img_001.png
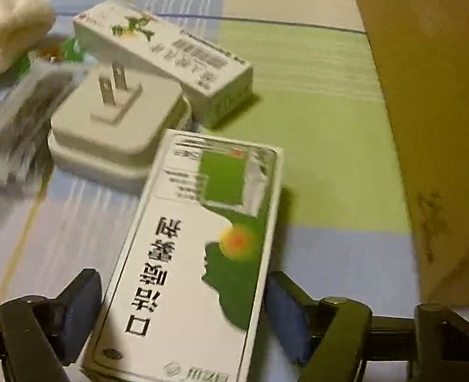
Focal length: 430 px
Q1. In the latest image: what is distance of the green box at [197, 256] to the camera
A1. Approx. 5.4 inches.

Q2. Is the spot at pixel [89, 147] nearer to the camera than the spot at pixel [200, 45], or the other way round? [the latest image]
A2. The spot at pixel [89, 147].

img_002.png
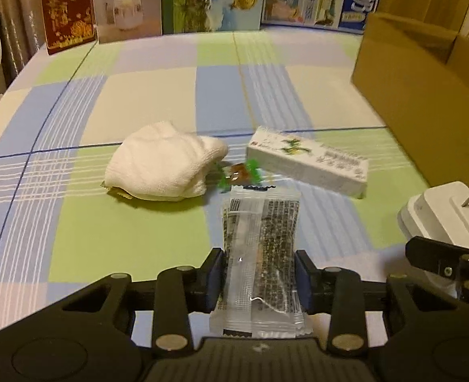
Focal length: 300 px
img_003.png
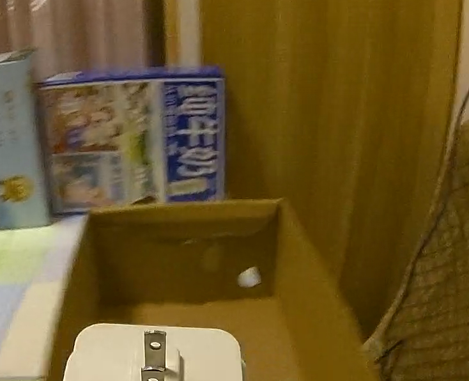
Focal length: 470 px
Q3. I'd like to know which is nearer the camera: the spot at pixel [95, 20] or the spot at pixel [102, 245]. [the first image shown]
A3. The spot at pixel [102, 245].

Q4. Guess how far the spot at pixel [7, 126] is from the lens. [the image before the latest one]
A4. Approx. 13.8 inches.

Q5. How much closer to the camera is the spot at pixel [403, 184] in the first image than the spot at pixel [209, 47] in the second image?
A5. 10.9 inches.

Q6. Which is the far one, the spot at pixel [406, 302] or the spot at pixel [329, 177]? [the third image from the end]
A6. The spot at pixel [329, 177].

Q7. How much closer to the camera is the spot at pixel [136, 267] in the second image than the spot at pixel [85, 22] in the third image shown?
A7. 49.5 inches.

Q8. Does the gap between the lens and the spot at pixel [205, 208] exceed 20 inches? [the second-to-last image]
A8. No.

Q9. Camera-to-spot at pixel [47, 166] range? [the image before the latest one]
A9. Approx. 12.0 inches.

